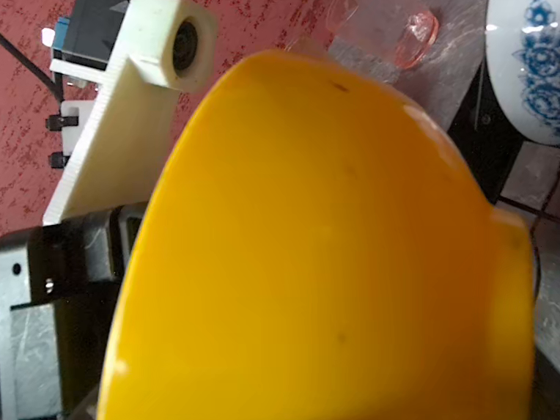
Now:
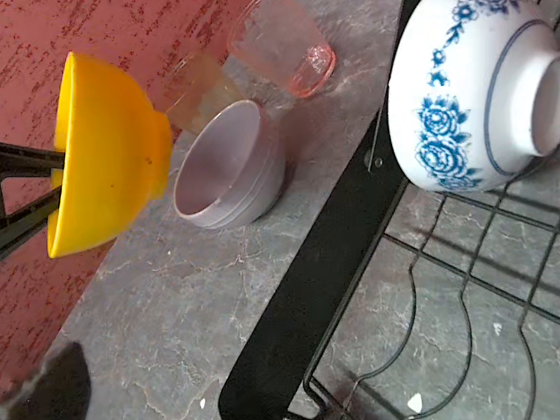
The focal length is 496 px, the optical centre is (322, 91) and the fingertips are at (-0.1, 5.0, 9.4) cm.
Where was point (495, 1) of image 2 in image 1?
out of view
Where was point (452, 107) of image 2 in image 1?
[559, 43]
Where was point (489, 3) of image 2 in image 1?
out of view
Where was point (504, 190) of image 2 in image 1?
out of view
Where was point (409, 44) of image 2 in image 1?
out of view
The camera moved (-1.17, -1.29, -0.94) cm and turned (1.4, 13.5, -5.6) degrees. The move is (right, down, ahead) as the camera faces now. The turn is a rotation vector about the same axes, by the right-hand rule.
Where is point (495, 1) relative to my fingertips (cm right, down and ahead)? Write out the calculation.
Match in image 1: out of view, so can't triangulate
Depth ≈ 23.9 cm
Right of the camera ≈ 8.3 cm
Down from the camera ≈ -4.0 cm
Offset = (right, down, depth) - fingertips = (8.3, -4.0, 23.9) - (-0.1, 5.0, 9.4) = (8.4, -9.0, 14.5) cm
Between the fingers? no
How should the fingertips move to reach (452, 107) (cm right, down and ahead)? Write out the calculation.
Match in image 1: (559, 43)
Lens distortion: small, but non-square pixels can throw off triangulation
Depth ≈ 22.9 cm
Right of the camera = (x - centre x) · depth / focal length = (452 - 322) · 22.9 / 496 = 6.0 cm
Down from the camera = (y - centre y) · depth / focal length = (107 - 91) · 22.9 / 496 = 0.7 cm
Offset = (right, down, depth) - fingertips = (6.0, 0.7, 22.9) - (-0.1, 5.0, 9.4) = (6.1, -4.3, 13.5) cm
Between the fingers? no
